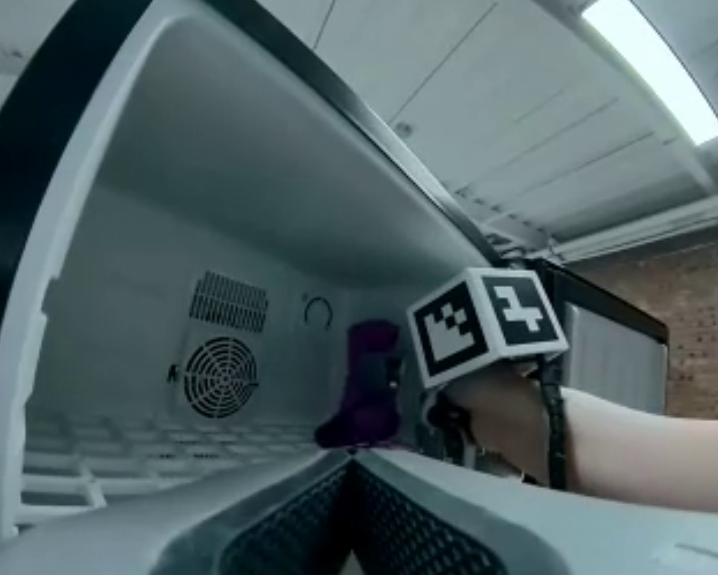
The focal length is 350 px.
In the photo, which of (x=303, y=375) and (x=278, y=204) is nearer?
(x=278, y=204)

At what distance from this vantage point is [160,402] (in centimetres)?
27.9

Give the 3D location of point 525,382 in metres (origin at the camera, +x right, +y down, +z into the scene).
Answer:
(0.111, 0.063, 0.217)

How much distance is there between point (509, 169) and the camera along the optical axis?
9.098ft

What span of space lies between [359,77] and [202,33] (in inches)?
92.79

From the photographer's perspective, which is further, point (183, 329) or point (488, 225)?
point (488, 225)

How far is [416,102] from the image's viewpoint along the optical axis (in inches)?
88.11

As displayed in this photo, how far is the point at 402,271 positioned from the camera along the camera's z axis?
0.364m

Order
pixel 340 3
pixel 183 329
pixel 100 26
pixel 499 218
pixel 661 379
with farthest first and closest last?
pixel 499 218 > pixel 340 3 > pixel 661 379 > pixel 183 329 > pixel 100 26

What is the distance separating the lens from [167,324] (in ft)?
0.953

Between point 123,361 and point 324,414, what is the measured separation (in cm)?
25.9

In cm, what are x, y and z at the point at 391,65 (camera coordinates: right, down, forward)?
(20.7, -137.5, 194.9)

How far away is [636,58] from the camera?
114.0cm

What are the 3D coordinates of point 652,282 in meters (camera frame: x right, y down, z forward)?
(2.592, -0.035, 2.592)

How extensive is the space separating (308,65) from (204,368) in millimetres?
276

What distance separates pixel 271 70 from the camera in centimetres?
13.4

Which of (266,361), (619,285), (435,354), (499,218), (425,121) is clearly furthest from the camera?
(499,218)

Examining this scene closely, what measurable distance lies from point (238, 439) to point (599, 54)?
2136 millimetres

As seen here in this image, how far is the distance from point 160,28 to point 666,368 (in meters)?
0.733

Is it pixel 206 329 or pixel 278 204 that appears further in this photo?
pixel 206 329

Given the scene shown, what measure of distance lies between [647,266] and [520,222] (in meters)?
1.389

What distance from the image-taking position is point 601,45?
1.339 m

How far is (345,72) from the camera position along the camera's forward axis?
2.063 metres
